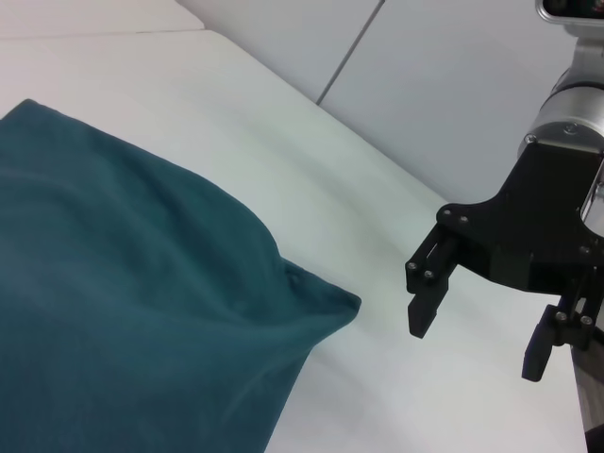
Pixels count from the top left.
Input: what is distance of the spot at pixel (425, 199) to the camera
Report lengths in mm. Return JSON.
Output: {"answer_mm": 725}
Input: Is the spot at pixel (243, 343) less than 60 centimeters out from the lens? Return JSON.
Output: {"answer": true}
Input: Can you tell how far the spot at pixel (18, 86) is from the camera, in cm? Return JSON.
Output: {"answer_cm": 42.5}
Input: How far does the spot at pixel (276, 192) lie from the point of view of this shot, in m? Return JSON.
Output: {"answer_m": 0.519}
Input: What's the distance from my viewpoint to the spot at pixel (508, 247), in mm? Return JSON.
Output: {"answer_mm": 296}
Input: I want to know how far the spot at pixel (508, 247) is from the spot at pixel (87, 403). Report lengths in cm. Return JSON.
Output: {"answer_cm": 21.6}
